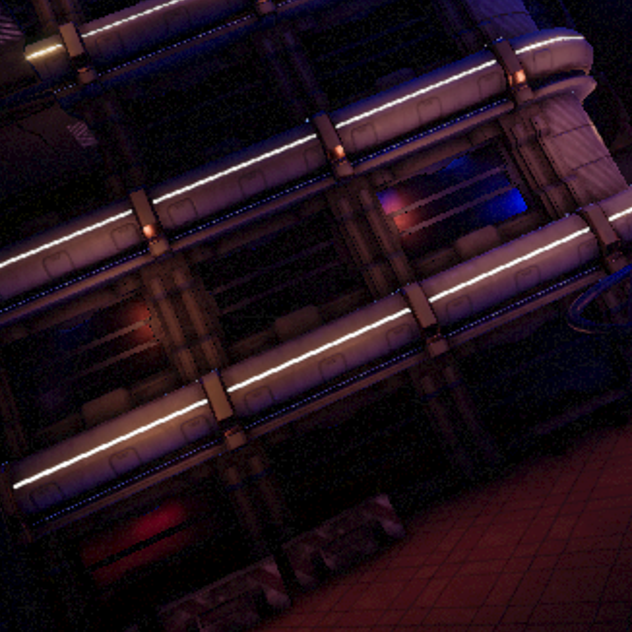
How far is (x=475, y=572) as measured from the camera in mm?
11465

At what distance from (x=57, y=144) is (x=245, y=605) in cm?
984

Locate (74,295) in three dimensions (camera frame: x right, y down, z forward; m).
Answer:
(-5.84, -0.56, 14.50)

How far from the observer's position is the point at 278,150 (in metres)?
14.6

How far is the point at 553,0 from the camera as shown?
2472 cm

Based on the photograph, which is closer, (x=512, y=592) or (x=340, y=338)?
(x=512, y=592)

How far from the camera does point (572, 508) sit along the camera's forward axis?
12252 millimetres

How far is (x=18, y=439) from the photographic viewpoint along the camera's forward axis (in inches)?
565

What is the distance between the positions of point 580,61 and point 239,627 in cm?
1589

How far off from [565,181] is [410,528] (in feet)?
30.2

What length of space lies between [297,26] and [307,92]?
6.44 ft

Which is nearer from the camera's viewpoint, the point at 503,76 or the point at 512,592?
the point at 512,592

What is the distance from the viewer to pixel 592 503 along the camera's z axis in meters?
12.2

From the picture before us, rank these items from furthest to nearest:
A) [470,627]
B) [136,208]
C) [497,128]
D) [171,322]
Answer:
[497,128] > [171,322] > [136,208] > [470,627]

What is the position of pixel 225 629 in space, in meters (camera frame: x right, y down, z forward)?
(-1.84, 5.87, 12.99)

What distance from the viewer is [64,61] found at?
1410 centimetres

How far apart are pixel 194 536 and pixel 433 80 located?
12.4 m

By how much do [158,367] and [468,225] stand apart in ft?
28.4

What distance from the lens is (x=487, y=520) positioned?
43.5 ft

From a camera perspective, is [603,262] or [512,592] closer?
[512,592]

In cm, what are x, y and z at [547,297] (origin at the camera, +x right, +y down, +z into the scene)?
(540, -61, 1551)

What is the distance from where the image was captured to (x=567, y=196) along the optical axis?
16191mm

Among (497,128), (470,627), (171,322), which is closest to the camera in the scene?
(470,627)
